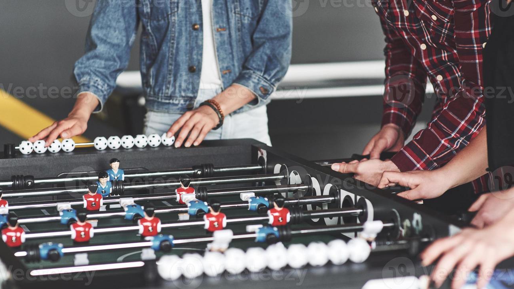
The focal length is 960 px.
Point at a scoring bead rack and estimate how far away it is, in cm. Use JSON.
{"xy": [96, 144], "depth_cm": 253.2}
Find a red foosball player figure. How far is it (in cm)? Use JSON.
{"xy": [13, 232], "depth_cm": 186.7}
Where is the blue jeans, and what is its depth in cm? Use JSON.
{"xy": [224, 132], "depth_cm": 298.3}
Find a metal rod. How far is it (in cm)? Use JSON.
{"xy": [95, 176], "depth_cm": 237.9}
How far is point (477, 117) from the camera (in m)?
2.354
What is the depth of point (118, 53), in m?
2.966
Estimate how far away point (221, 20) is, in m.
2.932
